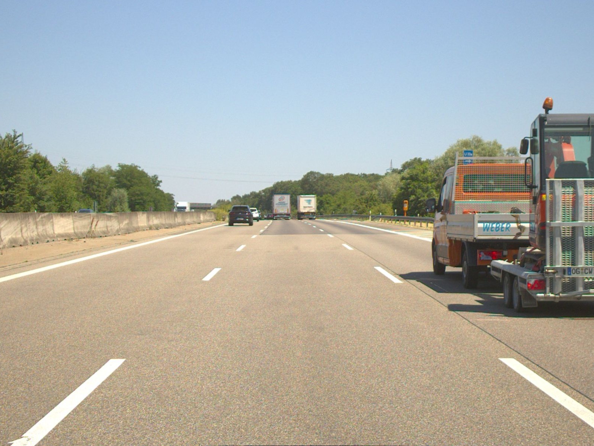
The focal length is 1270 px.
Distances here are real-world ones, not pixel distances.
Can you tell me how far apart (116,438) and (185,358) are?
4277 mm

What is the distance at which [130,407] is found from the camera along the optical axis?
9.44m

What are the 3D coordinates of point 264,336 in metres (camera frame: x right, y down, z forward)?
(-0.37, 1.28, 14.39)

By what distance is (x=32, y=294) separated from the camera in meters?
20.7

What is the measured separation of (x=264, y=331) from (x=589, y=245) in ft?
13.4

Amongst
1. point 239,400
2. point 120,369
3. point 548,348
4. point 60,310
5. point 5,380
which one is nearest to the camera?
point 239,400

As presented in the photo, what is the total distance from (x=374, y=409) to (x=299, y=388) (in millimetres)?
1020

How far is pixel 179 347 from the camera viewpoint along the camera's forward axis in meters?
13.3

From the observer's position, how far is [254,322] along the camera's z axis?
16214mm

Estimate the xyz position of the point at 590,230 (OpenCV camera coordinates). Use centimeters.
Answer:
(357, 10, 1548)

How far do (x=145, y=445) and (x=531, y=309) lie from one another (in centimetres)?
1052

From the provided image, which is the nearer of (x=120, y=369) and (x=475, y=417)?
(x=475, y=417)

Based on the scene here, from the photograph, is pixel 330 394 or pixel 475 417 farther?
pixel 330 394

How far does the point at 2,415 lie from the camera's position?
907cm

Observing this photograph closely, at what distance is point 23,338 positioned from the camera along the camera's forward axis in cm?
1422

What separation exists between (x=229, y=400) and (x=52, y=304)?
9.55m

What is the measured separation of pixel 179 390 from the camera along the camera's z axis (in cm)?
1029

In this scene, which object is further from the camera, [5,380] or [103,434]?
[5,380]

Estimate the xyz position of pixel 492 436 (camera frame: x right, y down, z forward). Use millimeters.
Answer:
(1277, 1386, 8323)

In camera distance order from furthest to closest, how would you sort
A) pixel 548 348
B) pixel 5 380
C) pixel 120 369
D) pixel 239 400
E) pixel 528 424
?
pixel 548 348 > pixel 120 369 > pixel 5 380 > pixel 239 400 > pixel 528 424

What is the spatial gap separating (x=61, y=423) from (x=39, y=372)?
8.92ft

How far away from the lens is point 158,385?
34.8 feet

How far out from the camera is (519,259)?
20.1m
